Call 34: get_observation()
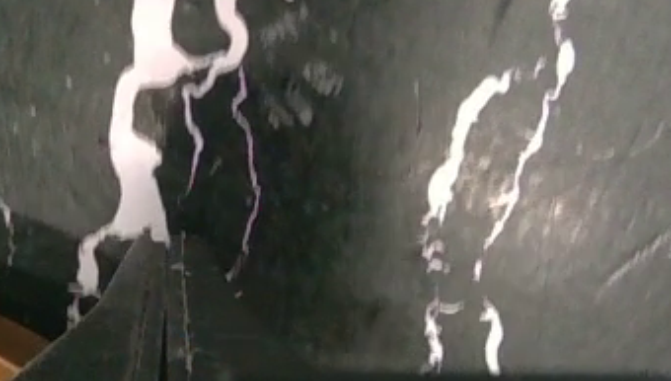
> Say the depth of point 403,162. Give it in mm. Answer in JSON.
{"answer_mm": 146}
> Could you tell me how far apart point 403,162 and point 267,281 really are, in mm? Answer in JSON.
{"answer_mm": 32}
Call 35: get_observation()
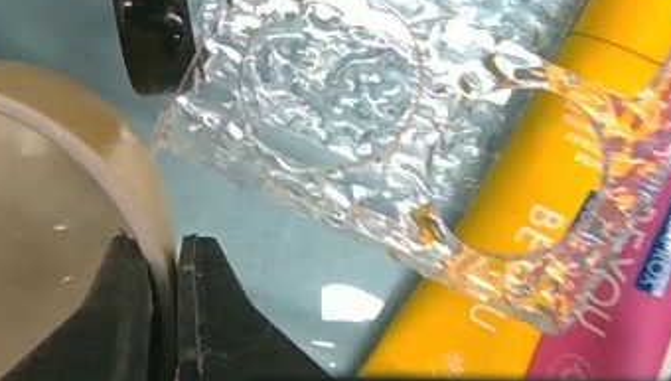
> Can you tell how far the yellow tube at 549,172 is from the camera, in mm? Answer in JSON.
{"answer_mm": 252}
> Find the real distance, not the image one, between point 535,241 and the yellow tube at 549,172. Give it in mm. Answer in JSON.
{"answer_mm": 20}
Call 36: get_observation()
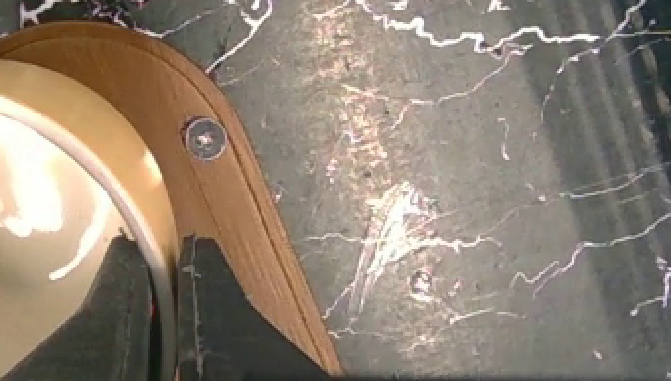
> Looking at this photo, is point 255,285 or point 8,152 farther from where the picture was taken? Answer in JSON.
{"answer": "point 255,285"}
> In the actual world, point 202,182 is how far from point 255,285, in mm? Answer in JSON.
{"answer_mm": 33}
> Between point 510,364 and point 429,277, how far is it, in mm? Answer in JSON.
{"answer_mm": 39}
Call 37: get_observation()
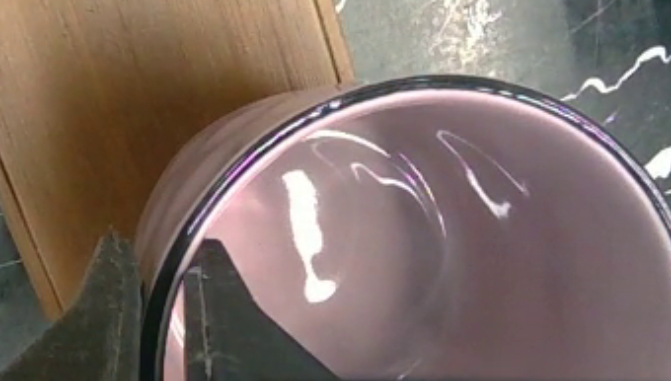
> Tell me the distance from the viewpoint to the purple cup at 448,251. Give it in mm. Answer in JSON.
{"answer_mm": 187}
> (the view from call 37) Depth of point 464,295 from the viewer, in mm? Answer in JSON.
{"answer_mm": 185}
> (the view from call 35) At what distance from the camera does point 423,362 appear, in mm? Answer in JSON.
{"answer_mm": 268}
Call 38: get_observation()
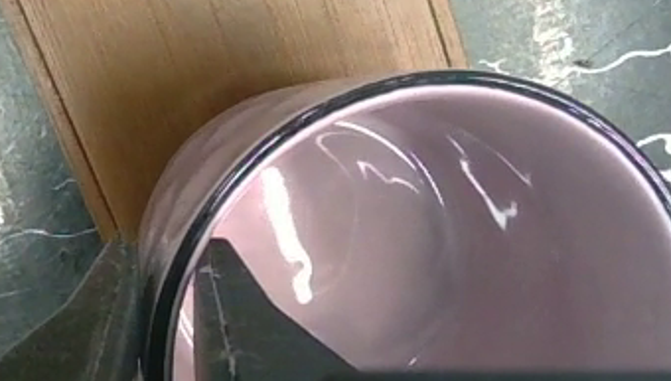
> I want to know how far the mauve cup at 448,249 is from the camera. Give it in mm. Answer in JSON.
{"answer_mm": 190}
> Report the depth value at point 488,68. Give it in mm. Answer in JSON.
{"answer_mm": 252}
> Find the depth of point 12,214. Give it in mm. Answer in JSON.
{"answer_mm": 226}
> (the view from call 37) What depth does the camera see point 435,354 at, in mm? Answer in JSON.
{"answer_mm": 189}
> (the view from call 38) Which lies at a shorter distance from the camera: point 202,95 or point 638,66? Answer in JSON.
{"answer": "point 202,95"}
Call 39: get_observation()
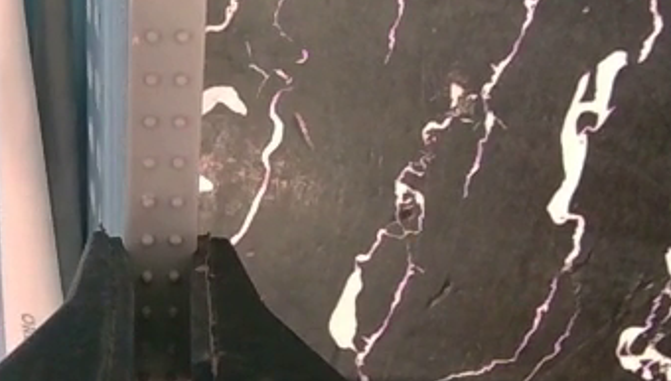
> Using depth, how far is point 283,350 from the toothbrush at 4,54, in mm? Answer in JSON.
{"answer_mm": 120}
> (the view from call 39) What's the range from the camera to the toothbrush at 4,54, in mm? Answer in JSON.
{"answer_mm": 181}
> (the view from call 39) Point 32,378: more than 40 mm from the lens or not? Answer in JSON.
{"answer": true}
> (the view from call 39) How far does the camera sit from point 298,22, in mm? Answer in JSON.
{"answer_mm": 218}
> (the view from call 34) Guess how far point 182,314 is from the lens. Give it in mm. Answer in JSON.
{"answer_mm": 102}
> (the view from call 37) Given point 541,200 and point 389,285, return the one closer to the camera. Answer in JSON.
{"answer": "point 541,200"}
